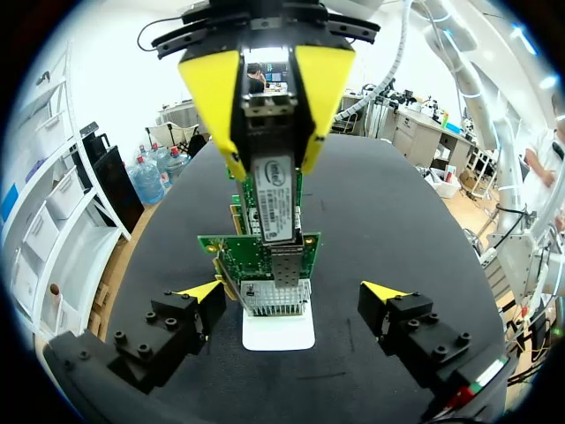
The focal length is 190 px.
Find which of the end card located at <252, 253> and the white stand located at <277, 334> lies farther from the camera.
It's the white stand.
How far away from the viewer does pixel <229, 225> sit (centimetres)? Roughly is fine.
The camera is 30cm from pixel <229, 225>.
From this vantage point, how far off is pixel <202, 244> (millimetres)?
Depth: 97mm.
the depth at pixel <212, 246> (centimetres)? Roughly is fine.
10cm from the camera.
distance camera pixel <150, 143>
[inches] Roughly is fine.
That's 64in.
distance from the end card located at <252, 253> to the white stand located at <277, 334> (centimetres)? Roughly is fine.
Roughly 13cm in a straight line.
